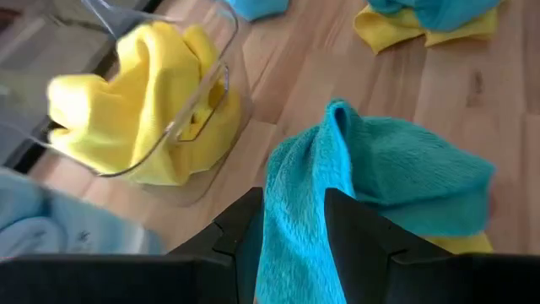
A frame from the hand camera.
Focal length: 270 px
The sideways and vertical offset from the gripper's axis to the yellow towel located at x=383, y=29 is 12.2cm right and 8.4cm up.
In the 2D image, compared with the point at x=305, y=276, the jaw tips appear higher.
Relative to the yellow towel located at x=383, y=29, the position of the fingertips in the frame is lower.
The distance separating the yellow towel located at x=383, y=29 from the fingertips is 29.9cm.
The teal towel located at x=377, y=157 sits 10.9cm from the gripper's fingertips.
